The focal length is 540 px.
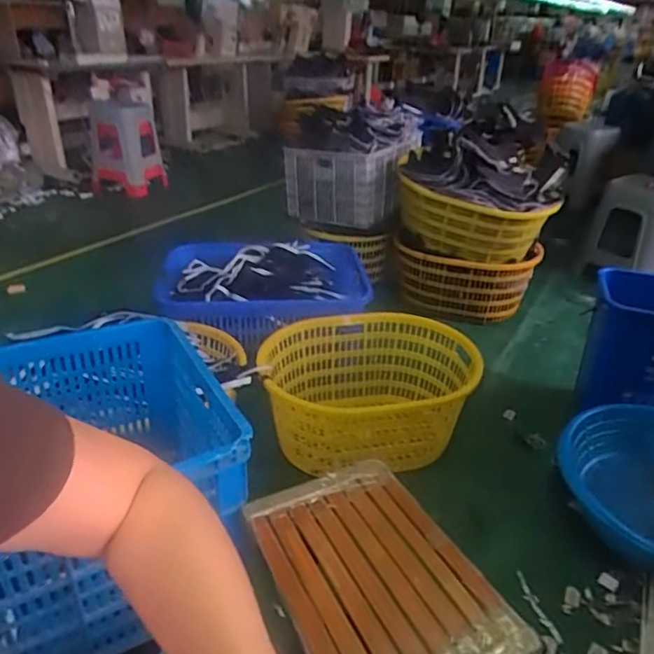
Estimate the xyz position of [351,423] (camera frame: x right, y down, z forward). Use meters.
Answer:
(0.068, 0.264, 1.467)

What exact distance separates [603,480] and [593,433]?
0.436 ft

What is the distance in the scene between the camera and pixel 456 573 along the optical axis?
0.679m

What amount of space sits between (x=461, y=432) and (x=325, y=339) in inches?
24.12

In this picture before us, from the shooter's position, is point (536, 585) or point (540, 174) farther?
point (540, 174)

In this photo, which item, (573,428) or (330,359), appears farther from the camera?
(330,359)

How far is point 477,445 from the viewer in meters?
1.803

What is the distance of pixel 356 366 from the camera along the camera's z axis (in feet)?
5.757

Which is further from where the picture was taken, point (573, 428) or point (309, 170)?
point (309, 170)

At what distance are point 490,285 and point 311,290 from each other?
2.787 feet

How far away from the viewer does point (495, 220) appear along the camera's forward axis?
2110 mm

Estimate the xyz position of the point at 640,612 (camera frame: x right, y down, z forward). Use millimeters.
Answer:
(675, 614, 1161)

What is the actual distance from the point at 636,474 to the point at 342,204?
1480 mm

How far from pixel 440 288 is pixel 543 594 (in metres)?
1.357

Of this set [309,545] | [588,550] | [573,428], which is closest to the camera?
[309,545]

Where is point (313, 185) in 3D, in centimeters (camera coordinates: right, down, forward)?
(-6.1, -63.1, 241.2)

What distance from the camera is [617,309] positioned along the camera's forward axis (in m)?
1.620

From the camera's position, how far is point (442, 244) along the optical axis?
2245 millimetres

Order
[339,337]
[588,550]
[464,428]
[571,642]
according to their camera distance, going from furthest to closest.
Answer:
[464,428]
[339,337]
[588,550]
[571,642]

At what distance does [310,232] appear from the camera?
97.47 inches

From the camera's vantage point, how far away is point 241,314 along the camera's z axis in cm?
166.9

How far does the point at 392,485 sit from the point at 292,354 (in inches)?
35.82

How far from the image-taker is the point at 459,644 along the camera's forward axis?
598 millimetres
